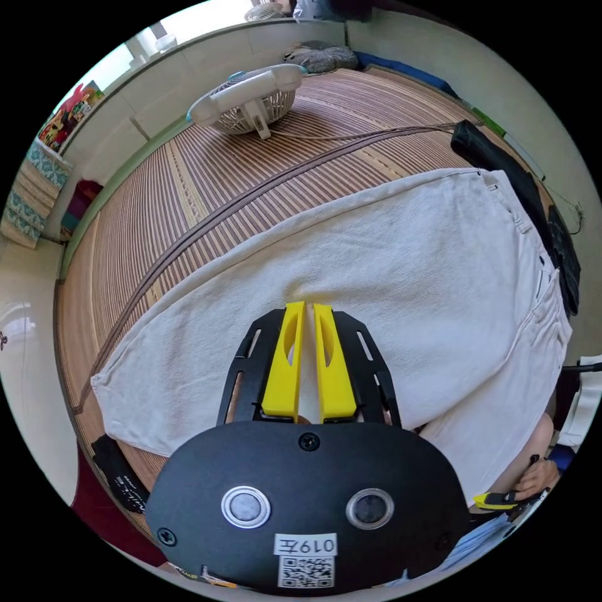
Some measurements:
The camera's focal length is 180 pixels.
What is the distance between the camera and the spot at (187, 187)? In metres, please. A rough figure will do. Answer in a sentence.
Looking through the camera, the spot at (187, 187) is about 0.30 metres away.
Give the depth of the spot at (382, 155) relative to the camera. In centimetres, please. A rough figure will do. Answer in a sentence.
The camera sees the spot at (382, 155) at a depth of 25 centimetres.
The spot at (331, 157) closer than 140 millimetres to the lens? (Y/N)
N
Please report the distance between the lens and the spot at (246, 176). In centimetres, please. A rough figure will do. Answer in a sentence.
Looking through the camera, the spot at (246, 176) is about 27 centimetres away.
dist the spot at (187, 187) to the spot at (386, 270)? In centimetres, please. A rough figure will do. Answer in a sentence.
A straight line from the spot at (187, 187) to the spot at (386, 270) would be 44 centimetres long.
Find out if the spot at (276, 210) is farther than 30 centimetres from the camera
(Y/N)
N
